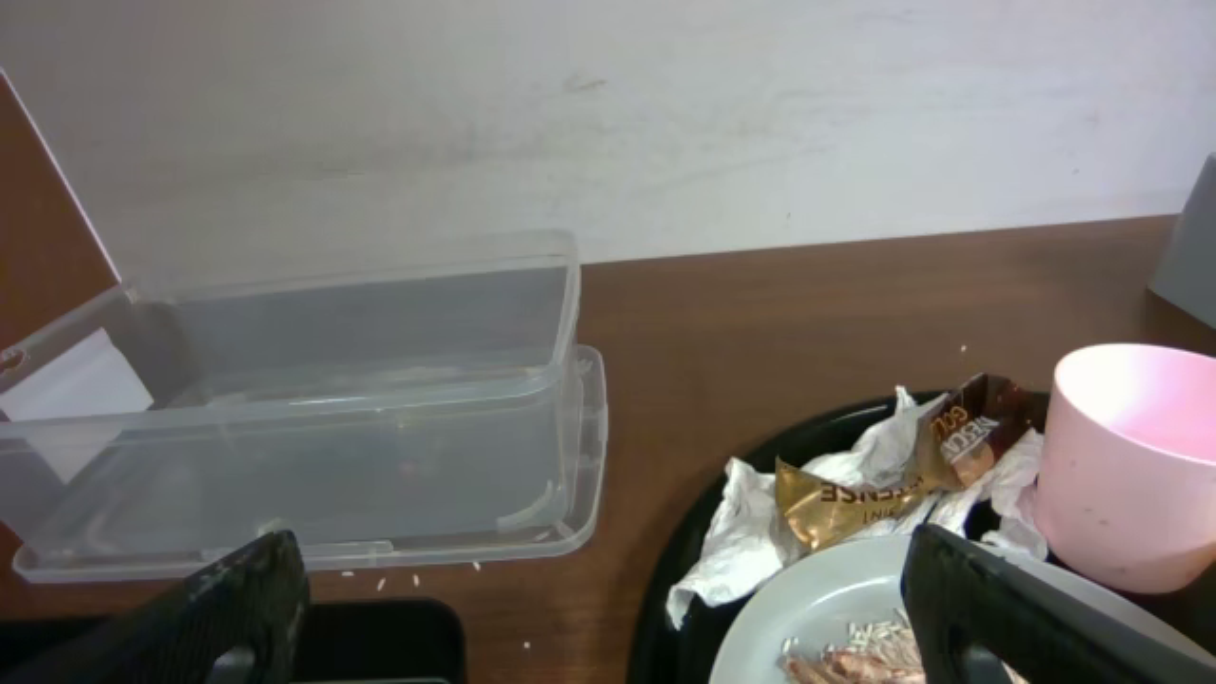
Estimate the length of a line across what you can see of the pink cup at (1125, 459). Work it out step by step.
Real span ≈ 10.4 cm
Edges: (1125, 344), (1125, 589)
Span in pixels = 589 - 344 = 245 px
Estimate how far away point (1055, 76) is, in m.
0.533
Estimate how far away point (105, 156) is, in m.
0.583
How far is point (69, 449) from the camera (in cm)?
28.0
